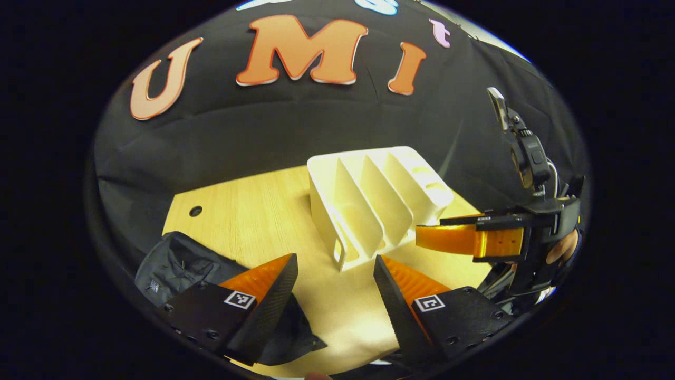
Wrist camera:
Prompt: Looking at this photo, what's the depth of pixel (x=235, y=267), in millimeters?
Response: 309 millimeters.

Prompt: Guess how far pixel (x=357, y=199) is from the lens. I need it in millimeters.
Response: 373 millimeters.

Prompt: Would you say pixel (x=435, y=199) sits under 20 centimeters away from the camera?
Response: No.

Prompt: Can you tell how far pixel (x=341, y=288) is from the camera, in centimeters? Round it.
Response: 32 centimeters.

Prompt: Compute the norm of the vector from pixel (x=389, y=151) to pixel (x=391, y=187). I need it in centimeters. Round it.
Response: 16 centimeters.

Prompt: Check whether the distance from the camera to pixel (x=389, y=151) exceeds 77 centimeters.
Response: No.

